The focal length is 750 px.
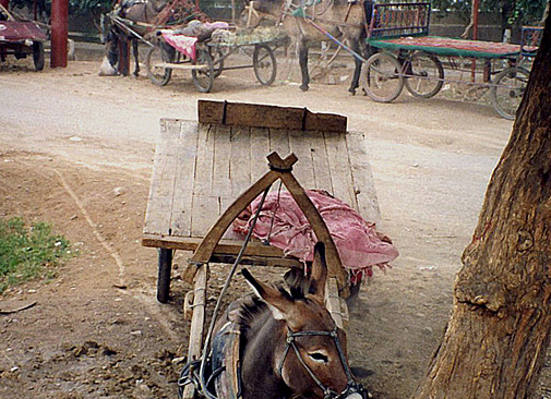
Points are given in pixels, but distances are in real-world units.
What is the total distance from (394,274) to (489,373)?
2.52m

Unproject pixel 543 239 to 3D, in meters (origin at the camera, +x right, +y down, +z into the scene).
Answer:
(1.16, 0.17, 3.33)

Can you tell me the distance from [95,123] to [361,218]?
277 inches

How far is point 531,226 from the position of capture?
3.34 m

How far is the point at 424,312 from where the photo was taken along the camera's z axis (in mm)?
5268

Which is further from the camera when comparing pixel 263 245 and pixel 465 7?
pixel 465 7

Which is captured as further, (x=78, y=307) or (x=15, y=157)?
(x=15, y=157)

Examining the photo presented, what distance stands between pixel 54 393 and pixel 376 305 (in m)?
2.41

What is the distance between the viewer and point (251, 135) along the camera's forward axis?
18.3ft

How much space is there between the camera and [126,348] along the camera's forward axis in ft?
14.6

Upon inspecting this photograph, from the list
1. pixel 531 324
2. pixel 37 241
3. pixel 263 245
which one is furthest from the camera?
pixel 37 241

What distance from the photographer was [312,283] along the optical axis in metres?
3.42

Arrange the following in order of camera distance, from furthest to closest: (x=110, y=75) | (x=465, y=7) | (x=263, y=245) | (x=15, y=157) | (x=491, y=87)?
(x=465, y=7)
(x=110, y=75)
(x=491, y=87)
(x=15, y=157)
(x=263, y=245)

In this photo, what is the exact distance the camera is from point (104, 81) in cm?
1487

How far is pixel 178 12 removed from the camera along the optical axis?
1643cm

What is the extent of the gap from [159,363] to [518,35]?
53.7 ft

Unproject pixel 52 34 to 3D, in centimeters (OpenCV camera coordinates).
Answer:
(-478, -355, 1602)

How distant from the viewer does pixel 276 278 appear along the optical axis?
235 inches

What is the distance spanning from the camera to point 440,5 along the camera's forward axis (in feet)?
62.9

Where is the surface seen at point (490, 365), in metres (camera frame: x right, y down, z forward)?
(0.96, 0.75, 3.42)

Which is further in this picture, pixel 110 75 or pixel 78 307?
pixel 110 75

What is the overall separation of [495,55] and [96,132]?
639 cm

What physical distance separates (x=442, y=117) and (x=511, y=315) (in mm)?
9412
